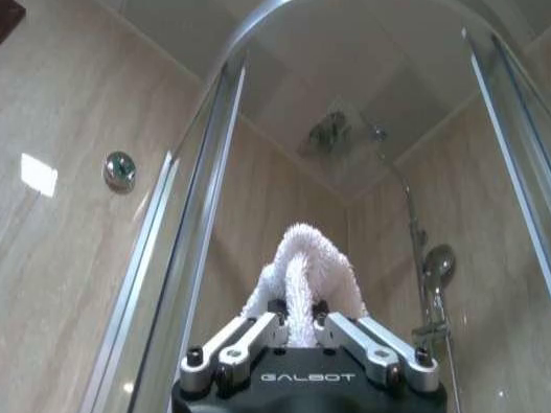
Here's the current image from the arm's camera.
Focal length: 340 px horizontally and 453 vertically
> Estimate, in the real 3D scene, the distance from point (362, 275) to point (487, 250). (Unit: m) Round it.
Approx. 0.53 m.
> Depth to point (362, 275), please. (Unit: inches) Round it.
Approx. 58 in.
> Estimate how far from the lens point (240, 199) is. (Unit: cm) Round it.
Approx. 132 cm.
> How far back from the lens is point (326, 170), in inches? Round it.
Approx. 63 in.
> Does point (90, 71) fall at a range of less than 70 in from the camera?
Yes.
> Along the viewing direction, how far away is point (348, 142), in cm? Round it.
Approx. 149 cm.
